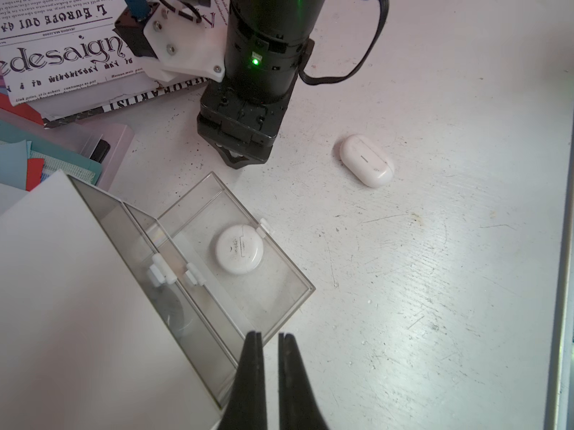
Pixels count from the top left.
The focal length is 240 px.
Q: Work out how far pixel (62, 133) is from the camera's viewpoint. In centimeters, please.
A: 28.0 cm
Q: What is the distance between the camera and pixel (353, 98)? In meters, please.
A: 0.316 m
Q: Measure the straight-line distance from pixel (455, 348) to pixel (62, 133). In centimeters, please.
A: 48.0 cm
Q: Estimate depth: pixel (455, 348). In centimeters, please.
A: 23.6 cm
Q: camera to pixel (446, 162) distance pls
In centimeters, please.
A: 28.7 cm
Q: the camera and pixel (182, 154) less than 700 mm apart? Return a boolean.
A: true
